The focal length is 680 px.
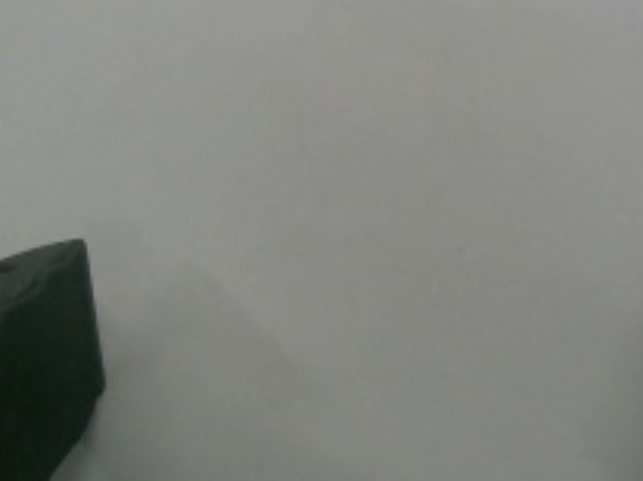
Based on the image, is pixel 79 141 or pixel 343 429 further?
pixel 79 141

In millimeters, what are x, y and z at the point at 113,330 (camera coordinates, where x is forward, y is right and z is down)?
(103, -31, 13)

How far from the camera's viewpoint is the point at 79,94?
119 millimetres

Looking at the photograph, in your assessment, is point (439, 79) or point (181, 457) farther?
point (439, 79)

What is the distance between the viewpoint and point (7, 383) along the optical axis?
67 millimetres

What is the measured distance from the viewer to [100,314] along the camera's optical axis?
10.4 centimetres

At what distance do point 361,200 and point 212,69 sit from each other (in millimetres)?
37

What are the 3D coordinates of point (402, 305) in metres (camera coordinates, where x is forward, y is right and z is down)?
(0.100, 0.012, 0.010)

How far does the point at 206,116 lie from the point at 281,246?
0.028 m

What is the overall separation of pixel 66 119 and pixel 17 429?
0.063 meters

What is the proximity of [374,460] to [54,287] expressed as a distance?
0.047 meters

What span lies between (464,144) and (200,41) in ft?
0.168

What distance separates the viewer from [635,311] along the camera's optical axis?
0.321 feet

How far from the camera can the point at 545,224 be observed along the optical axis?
0.104 m

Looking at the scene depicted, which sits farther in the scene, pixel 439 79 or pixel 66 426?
pixel 439 79

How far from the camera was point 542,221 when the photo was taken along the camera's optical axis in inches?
4.12

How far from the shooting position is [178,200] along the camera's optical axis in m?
0.109

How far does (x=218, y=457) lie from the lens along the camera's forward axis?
0.094 metres

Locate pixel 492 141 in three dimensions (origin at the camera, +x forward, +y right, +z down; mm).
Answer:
(110, 28, -16)

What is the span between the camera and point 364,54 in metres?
0.119

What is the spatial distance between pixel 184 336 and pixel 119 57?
54 mm
